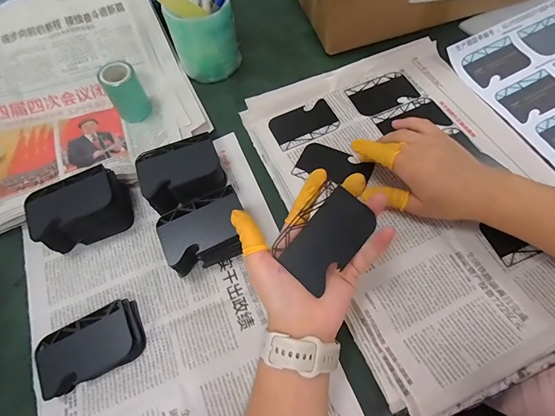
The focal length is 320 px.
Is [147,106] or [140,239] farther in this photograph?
[147,106]

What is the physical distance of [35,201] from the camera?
1.075ft

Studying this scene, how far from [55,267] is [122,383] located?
0.146m

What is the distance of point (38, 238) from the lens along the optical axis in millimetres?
318

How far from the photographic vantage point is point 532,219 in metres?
0.282

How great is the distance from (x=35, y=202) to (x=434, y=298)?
408mm

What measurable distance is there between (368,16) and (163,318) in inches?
17.41

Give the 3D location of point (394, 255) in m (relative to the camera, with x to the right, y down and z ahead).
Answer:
(0.119, 0.048, 0.331)

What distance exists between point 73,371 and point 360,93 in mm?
440

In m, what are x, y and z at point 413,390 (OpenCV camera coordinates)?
(0.114, 0.153, 0.272)

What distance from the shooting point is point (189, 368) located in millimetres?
300

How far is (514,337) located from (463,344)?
0.044 meters

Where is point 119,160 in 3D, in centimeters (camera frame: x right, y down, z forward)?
(-18.7, -5.7, 38.3)

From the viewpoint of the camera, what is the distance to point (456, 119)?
39.8 centimetres

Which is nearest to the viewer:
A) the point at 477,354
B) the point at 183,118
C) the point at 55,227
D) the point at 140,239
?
the point at 477,354

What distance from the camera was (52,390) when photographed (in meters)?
0.287

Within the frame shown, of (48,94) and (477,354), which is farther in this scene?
(48,94)

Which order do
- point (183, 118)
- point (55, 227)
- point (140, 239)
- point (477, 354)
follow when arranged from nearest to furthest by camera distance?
point (477, 354), point (55, 227), point (140, 239), point (183, 118)

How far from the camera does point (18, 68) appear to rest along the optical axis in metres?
0.409

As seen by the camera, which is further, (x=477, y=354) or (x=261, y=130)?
(x=261, y=130)

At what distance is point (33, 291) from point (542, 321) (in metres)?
0.498

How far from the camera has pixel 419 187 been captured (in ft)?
1.028

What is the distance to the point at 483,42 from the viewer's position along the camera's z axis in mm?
438
